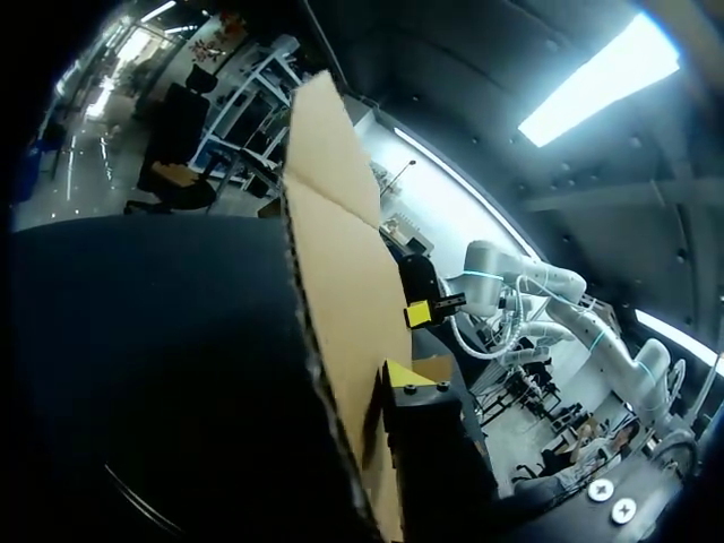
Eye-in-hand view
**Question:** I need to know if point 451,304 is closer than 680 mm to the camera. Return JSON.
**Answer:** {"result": true}

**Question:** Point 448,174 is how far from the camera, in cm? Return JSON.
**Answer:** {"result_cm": 440.3}

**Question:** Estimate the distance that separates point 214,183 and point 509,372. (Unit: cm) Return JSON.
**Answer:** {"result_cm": 383.0}

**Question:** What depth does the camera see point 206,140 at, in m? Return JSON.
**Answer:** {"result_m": 1.781}

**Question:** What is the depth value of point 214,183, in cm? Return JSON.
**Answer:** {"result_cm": 235.2}

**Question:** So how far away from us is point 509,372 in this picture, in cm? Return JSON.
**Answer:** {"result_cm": 168.7}

